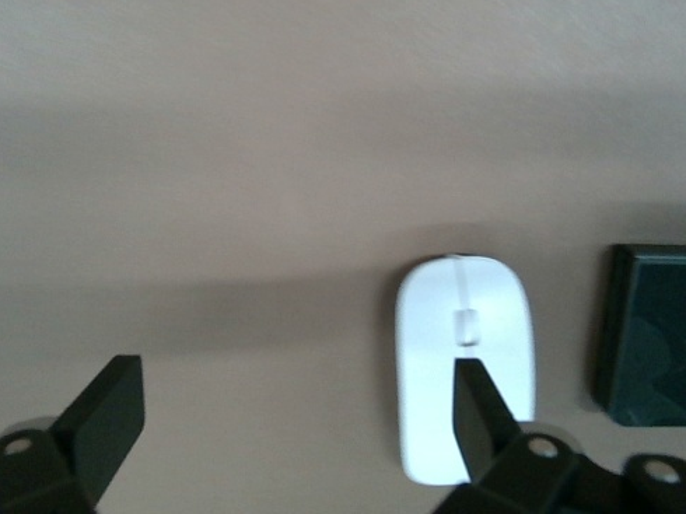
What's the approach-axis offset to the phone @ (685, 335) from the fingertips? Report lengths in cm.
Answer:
The phone @ (685, 335) is 7.4 centimetres ahead.
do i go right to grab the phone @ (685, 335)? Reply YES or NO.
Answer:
YES.
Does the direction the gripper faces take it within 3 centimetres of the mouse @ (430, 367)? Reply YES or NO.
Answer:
NO.
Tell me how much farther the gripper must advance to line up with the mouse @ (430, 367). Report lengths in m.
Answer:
Roughly 0.059 metres.
